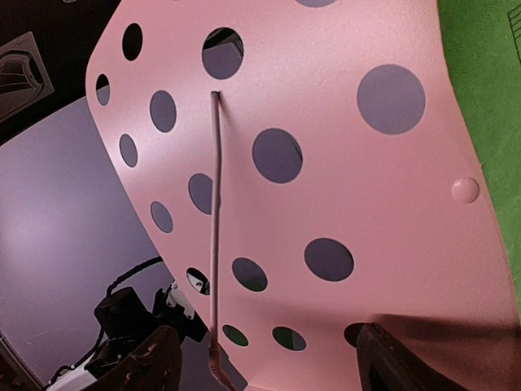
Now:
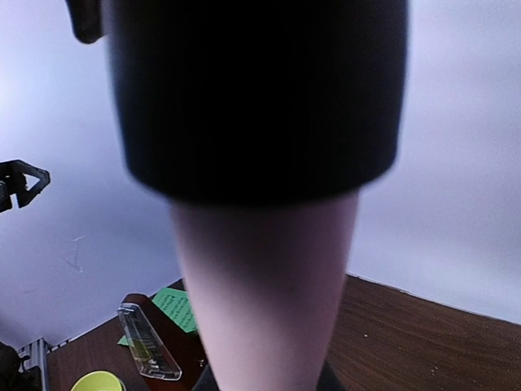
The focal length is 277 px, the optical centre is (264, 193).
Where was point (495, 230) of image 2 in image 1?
out of view
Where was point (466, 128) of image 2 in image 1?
out of view
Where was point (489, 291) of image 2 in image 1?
out of view
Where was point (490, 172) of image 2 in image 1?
out of view
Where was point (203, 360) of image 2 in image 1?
out of view
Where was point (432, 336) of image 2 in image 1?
out of view
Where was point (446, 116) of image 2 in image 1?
out of view
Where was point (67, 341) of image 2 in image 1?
out of view
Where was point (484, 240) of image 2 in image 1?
out of view
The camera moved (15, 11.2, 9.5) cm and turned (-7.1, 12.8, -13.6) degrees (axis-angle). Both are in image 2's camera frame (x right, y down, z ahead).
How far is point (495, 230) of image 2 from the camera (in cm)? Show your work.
Match in image 1: out of view, so can't triangulate
Depth by eye ≈ 32.7 cm
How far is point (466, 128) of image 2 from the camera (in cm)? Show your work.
Match in image 1: out of view, so can't triangulate
Depth by eye ≈ 32.2 cm
